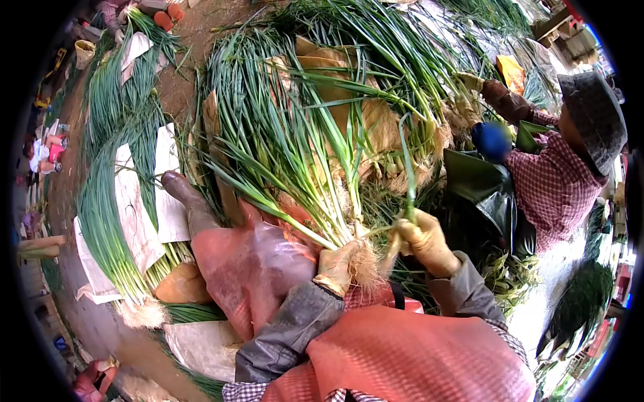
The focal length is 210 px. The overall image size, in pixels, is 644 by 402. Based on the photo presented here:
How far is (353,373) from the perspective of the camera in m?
0.18

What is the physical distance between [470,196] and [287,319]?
515 mm

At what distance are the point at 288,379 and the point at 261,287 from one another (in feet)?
0.60

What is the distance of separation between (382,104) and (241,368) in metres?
0.74

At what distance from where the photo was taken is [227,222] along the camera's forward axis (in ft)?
2.23

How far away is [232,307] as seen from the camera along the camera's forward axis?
36.9cm

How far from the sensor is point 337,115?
625 millimetres

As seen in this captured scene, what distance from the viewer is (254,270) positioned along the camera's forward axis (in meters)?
0.36

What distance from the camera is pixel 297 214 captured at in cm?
60.9

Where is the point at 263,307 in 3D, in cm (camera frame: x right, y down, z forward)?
(-12.5, 20.5, 35.2)

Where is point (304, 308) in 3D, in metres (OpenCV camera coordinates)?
(-0.039, 0.178, 0.312)

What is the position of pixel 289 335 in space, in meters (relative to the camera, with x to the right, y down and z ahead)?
(-0.061, 0.213, 0.276)

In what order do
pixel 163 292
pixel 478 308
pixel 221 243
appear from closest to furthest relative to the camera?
pixel 478 308 → pixel 221 243 → pixel 163 292

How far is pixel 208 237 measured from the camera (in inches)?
18.40

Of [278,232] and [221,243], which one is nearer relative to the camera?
[278,232]

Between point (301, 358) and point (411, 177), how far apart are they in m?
0.37

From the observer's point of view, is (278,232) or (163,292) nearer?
(278,232)

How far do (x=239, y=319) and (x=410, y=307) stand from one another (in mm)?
383

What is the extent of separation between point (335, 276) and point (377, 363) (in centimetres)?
17.3

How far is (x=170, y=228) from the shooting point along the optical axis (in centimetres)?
65.3

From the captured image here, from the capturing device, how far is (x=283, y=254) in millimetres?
380

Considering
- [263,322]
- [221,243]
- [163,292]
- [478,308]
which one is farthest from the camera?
[163,292]

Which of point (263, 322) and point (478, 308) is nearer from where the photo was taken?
point (478, 308)
